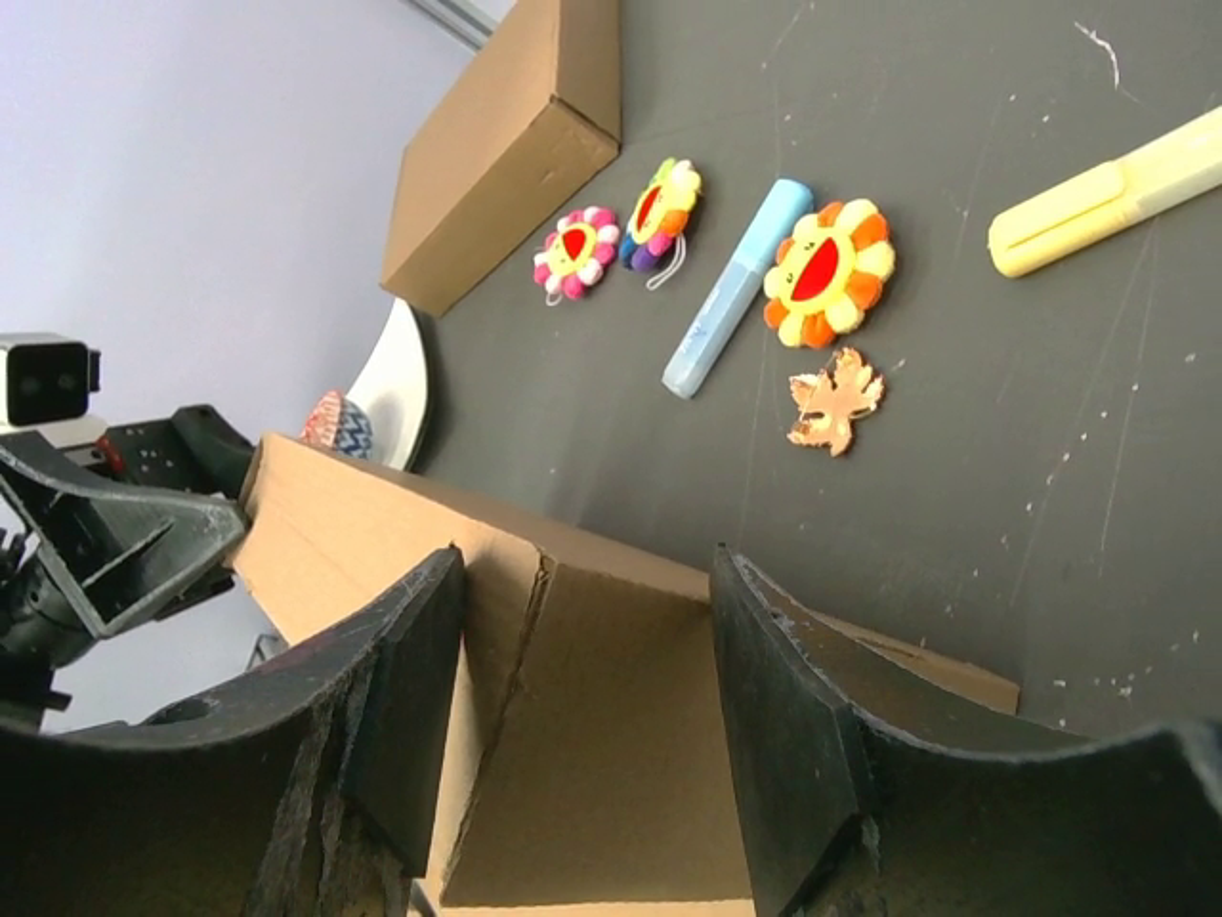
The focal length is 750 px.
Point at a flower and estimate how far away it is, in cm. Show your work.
Pixel: (829, 276)
Edges: (781, 336), (877, 208)
Apparent size = sqrt((877 - 781)**2 + (336 - 208)**2) = 160 px
True size ~ 6.6 cm
Distance from the camera = focal length * true size / apparent size = 750 * 6.6 / 160 = 30.9 cm
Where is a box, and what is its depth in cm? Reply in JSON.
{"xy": [524, 128], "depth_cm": 52.0}
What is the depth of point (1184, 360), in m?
0.225
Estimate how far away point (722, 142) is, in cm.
44.2
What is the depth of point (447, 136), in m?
0.651
